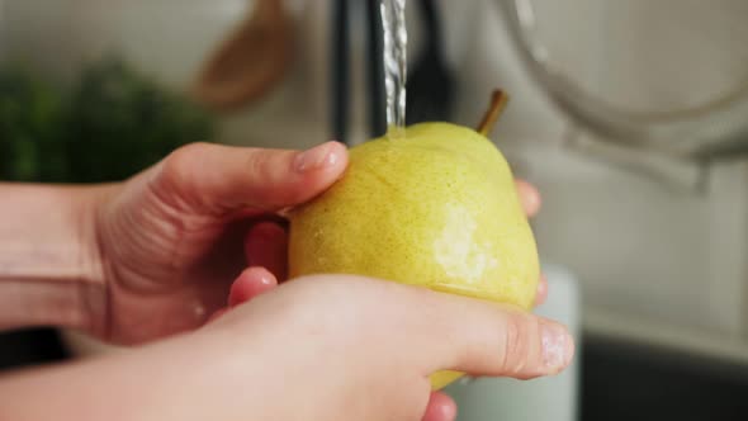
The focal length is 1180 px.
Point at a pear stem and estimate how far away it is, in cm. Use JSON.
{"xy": [493, 112], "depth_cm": 40.8}
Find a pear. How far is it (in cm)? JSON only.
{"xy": [424, 218], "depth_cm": 35.6}
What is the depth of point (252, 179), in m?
0.397
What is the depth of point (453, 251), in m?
0.354
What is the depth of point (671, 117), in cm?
60.0
